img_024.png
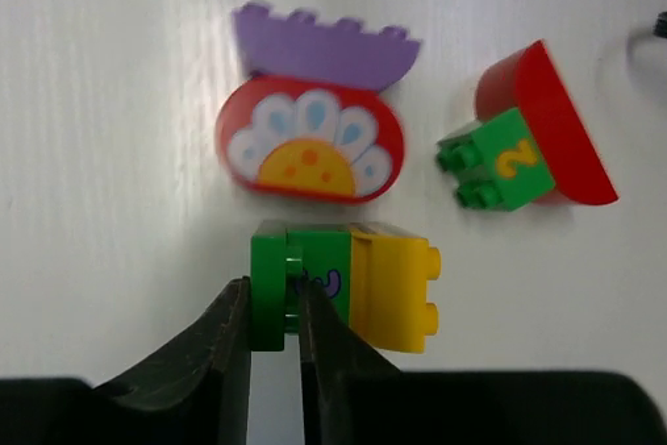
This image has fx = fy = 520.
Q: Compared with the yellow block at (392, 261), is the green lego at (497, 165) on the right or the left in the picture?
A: Right
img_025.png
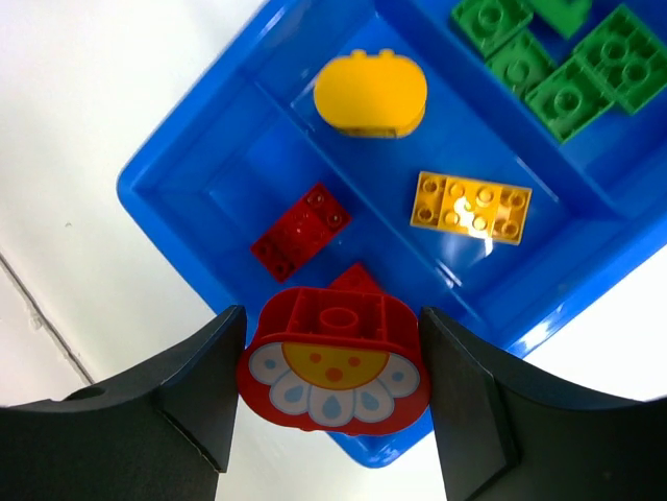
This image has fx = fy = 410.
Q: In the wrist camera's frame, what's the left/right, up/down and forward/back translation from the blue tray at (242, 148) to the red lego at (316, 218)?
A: Right 48 millimeters, then down 46 millimeters, then back 10 millimeters
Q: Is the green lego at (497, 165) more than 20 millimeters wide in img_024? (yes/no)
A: Yes
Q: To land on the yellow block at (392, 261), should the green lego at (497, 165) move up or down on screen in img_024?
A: Down
